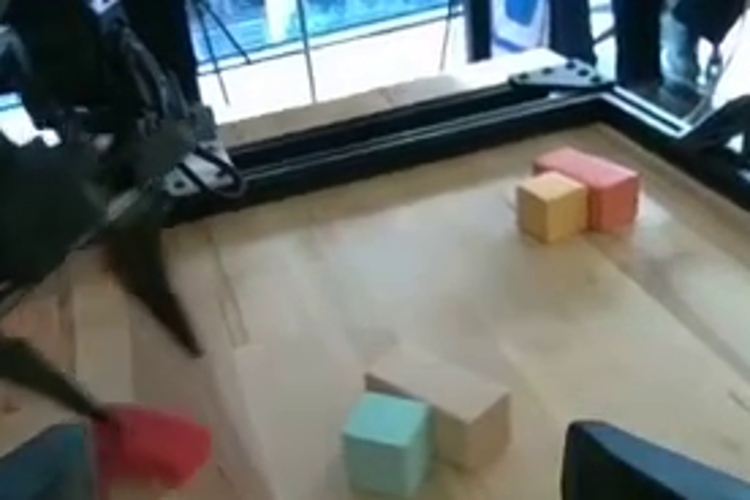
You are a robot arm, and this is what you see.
1. Moving the teal cube located at x=387, y=436 horizontally to reach the tan block located at x=550, y=194: right or left?
A) left
B) right
B) right
2. Picture-wise, does getting the teal cube located at x=387, y=436 to the tan block located at x=550, y=194 require moving it down or up?
A) down
B) up
B) up
3. With fingers that open to 2cm, is the teal cube located at x=387, y=436 narrow enough for the gripper to close around it?
A) No
B) Yes
A) No
4. The gripper's maximum opening is 1.8cm. Is the tan block located at x=550, y=194 too wide to go between the fingers?
A) Yes
B) No
A) Yes
